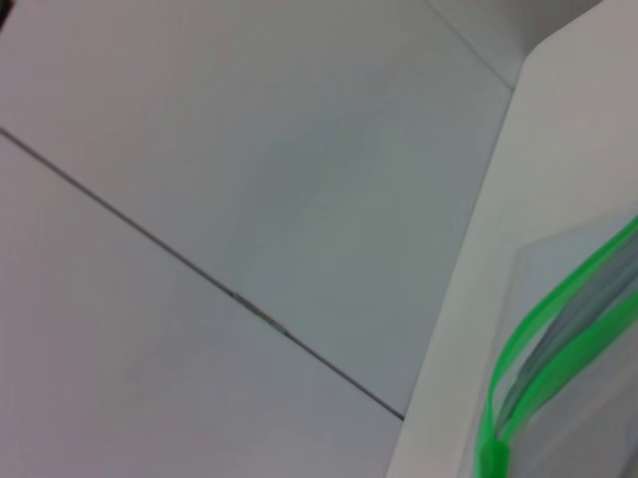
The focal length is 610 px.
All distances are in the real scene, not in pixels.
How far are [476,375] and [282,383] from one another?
5.19 inches

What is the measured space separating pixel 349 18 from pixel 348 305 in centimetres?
24.8

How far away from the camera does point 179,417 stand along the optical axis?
0.373 metres

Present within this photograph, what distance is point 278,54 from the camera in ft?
1.554

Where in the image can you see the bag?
(587, 408)

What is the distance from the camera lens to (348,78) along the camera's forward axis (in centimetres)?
50.7

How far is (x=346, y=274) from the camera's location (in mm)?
461

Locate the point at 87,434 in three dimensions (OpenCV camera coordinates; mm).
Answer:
(-127, 109, 345)

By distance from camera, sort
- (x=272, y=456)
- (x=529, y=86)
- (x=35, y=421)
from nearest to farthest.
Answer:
(x=35, y=421), (x=272, y=456), (x=529, y=86)

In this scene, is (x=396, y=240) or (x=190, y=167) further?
(x=396, y=240)

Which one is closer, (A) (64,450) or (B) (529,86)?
(A) (64,450)

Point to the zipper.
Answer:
(570, 320)

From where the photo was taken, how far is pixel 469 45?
1.985 ft

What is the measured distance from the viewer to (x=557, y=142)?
51.6cm

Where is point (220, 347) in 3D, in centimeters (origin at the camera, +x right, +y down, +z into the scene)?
(-6.0, 6.9, 39.7)

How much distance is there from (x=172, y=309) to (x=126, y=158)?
0.334ft

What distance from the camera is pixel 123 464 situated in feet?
1.149

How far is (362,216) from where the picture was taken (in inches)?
18.94

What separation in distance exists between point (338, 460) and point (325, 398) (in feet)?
0.138
